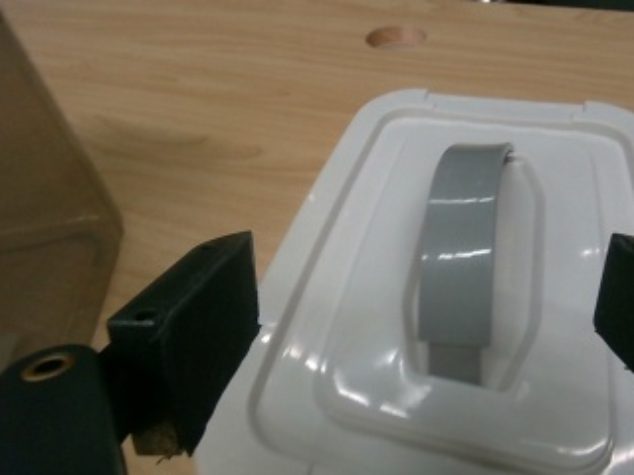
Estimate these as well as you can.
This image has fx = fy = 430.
Query: Ignore everything else; how wide is the grey handle? Report lengths in cm.
Result: Side to side, the width of the grey handle is about 2.4 centimeters.
Query: Give an estimate of the overall length of the grey handle. Report lengths in cm.
Result: Physically, the grey handle is about 9.1 centimeters in length.
